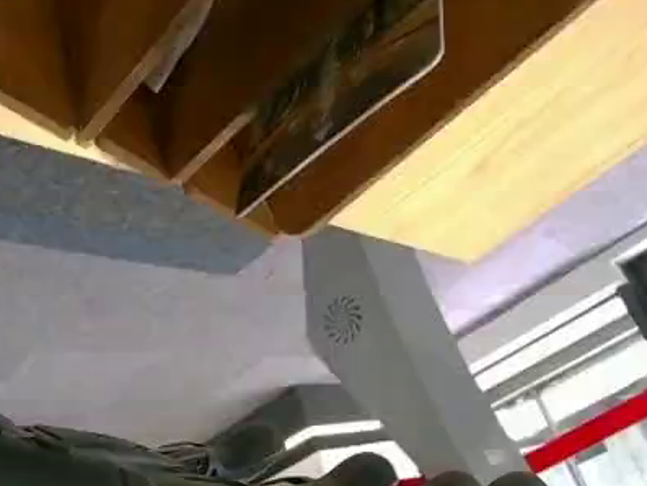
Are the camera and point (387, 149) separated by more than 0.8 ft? No
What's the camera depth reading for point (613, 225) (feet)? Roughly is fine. 8
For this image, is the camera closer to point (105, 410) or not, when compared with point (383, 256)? No
